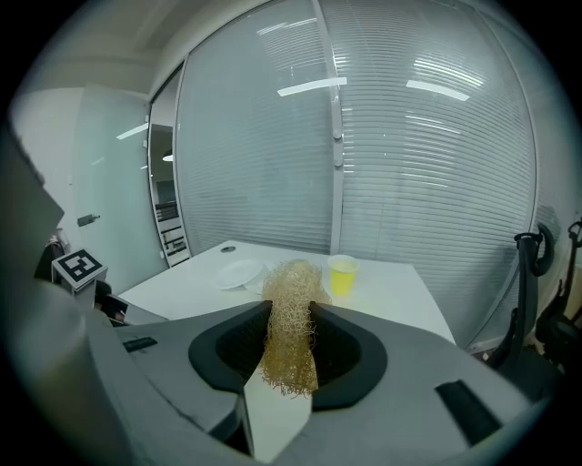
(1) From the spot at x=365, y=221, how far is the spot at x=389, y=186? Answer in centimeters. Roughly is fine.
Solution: 15
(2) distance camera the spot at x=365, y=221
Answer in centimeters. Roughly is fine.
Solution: 46
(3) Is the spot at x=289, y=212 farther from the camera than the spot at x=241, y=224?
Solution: No.
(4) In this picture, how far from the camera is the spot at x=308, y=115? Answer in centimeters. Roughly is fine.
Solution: 42
